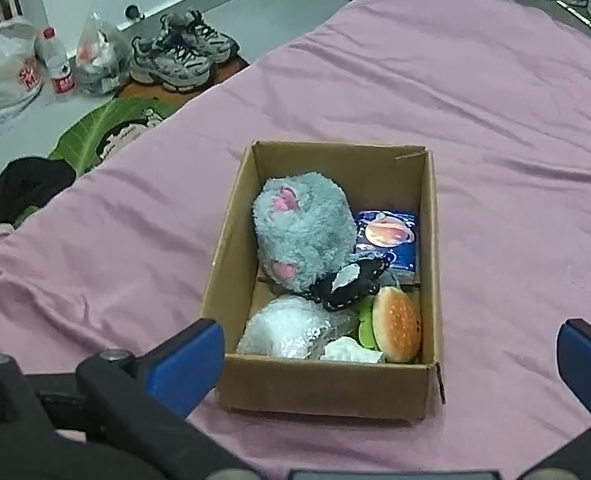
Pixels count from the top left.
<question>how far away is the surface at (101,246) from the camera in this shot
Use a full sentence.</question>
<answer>The distance between the lens and the surface at (101,246) is 51.2 centimeters.</answer>
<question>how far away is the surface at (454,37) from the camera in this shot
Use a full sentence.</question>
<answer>The distance between the lens and the surface at (454,37) is 68.6 centimeters.</answer>
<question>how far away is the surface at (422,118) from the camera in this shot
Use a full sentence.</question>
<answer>The distance between the lens and the surface at (422,118) is 58.8 centimeters.</answer>
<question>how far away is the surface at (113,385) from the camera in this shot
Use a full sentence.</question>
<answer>The distance between the lens and the surface at (113,385) is 8.9 centimeters.</answer>
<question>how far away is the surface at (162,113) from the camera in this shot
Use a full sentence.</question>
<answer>The distance between the lens and the surface at (162,113) is 132.4 centimeters.</answer>
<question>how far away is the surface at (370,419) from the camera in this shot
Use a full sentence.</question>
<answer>The distance between the lens and the surface at (370,419) is 38.2 centimeters.</answer>
